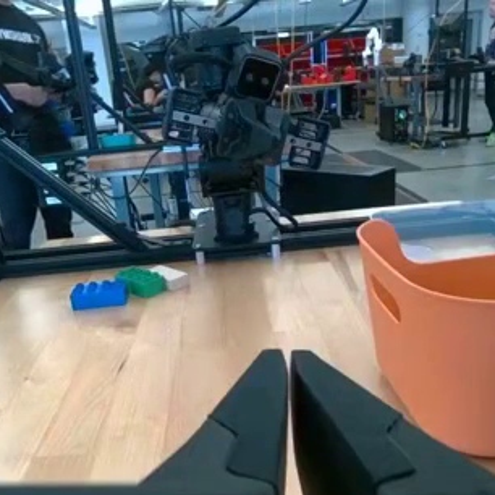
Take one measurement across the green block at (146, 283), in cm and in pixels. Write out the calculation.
Actual size: about 5.2 cm
Endpoints: (123, 283), (165, 283)
Apparent size = 165 - 123 = 42 px
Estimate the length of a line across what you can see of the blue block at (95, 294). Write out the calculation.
Actual size: about 6.3 cm
Endpoints: (72, 297), (125, 291)
Apparent size = sqrt((125 - 72)^2 + (297 - 291)^2) = 53 px
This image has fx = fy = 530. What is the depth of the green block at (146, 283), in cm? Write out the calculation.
Distance = focal length * actual size / apparent size = 530 * 5.2 / 42 = 65.6 cm
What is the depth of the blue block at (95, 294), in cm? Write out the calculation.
Distance = focal length * actual size / apparent size = 530 * 6.3 / 53 = 63.0 cm
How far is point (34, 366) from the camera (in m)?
0.500
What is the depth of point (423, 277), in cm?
44.5
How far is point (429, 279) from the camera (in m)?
0.446
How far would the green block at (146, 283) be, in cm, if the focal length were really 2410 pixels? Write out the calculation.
Distance = focal length * actual size / apparent size = 2410 * 5.2 / 42 = 298.4 cm
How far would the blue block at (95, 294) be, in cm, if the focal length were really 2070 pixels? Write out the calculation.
Distance = focal length * actual size / apparent size = 2070 * 6.3 / 53 = 246.1 cm
